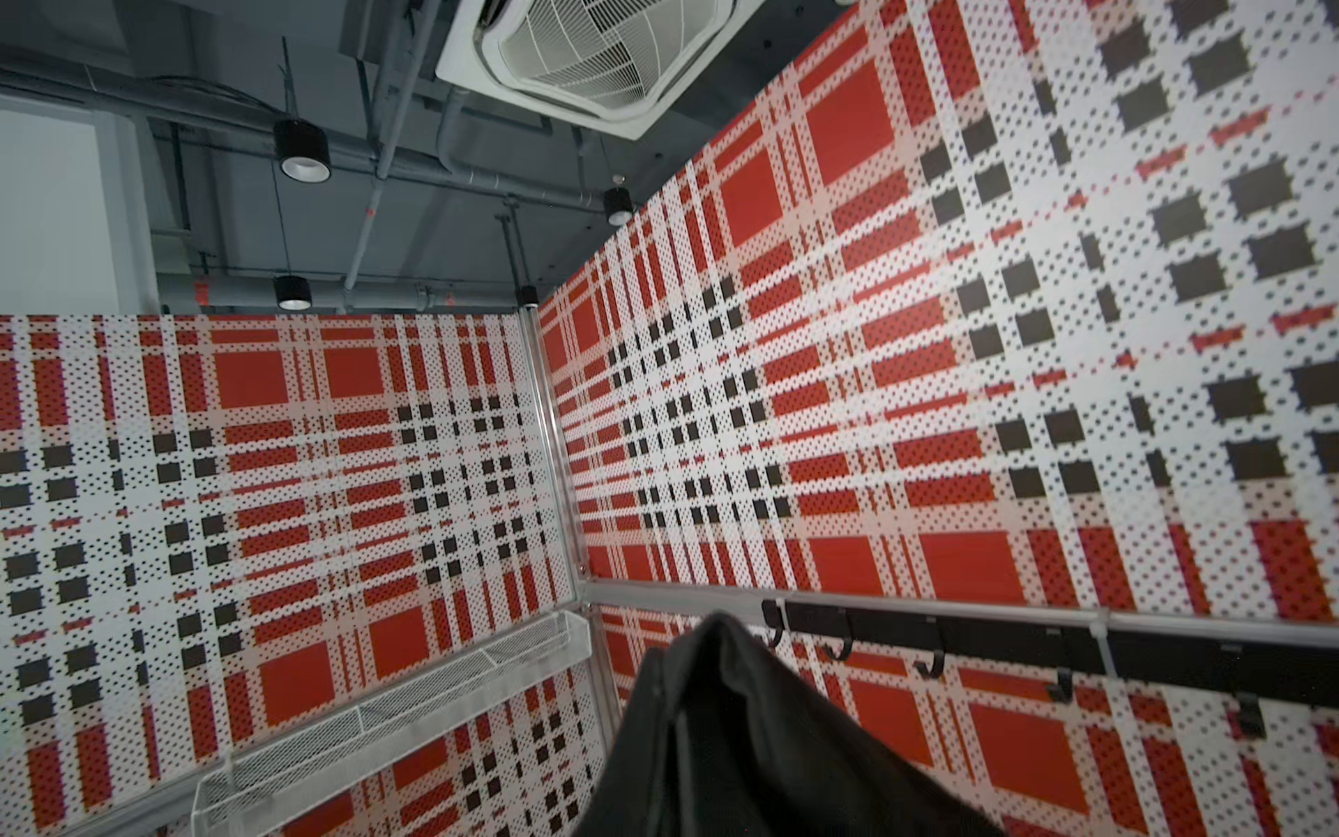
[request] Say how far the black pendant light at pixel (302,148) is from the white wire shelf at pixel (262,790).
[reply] Roughly 2108 mm.
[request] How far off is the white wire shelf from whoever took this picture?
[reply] Roughly 522 mm.
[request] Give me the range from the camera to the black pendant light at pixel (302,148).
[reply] Roughly 1807 mm.
